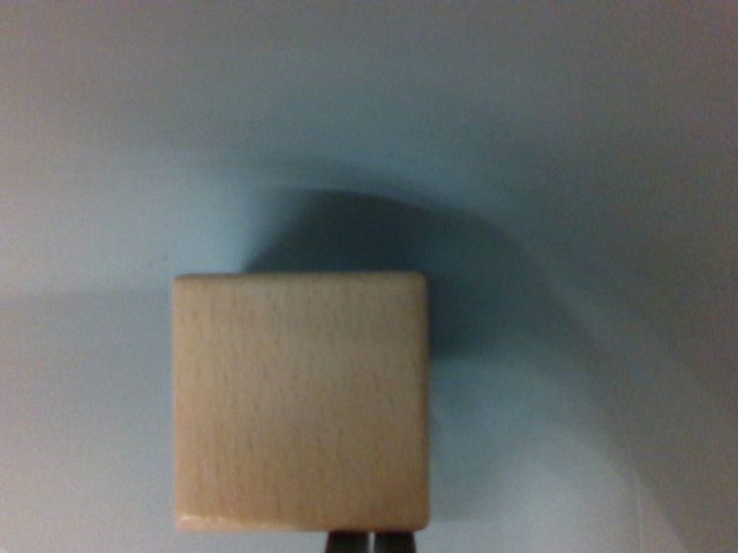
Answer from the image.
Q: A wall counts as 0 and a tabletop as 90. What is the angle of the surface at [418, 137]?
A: 90 deg
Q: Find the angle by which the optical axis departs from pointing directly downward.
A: 4 deg
